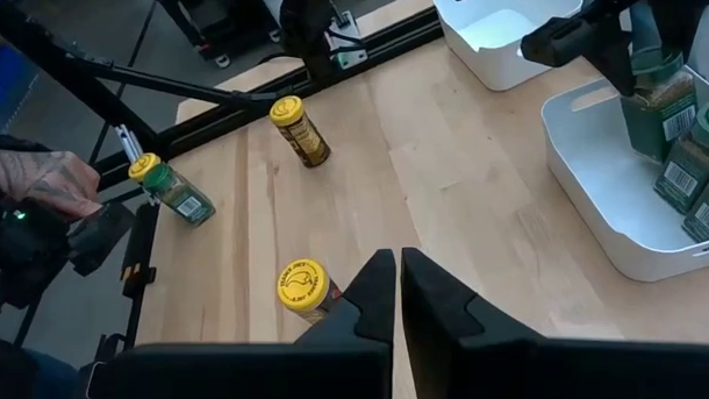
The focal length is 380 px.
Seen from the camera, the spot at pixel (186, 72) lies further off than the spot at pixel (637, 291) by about 253 cm.
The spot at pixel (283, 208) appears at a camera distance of 56 cm.
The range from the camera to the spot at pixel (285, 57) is 80 cm.
